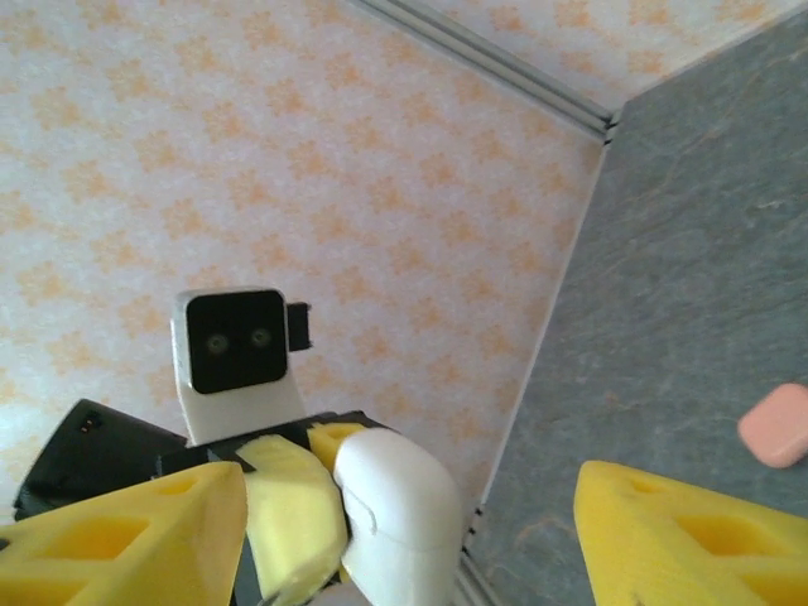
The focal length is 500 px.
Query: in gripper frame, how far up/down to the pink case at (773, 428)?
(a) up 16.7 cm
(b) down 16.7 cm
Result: (b) down 16.7 cm
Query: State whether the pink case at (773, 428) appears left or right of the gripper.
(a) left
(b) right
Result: (b) right
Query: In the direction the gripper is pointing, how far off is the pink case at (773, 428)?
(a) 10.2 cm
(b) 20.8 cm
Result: (b) 20.8 cm
